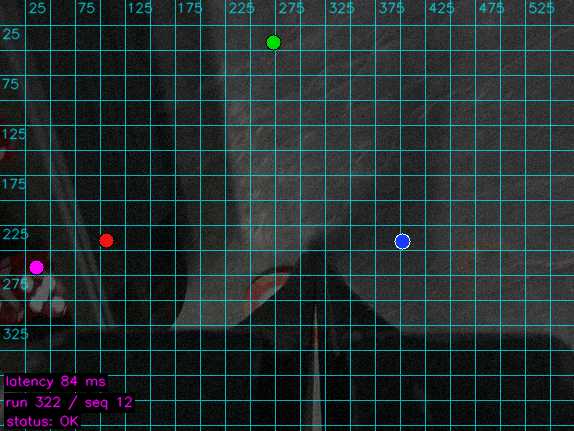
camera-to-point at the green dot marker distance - 0.12 m.
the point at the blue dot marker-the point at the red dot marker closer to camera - The point at the red dot marker.
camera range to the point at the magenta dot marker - 0.13 m.
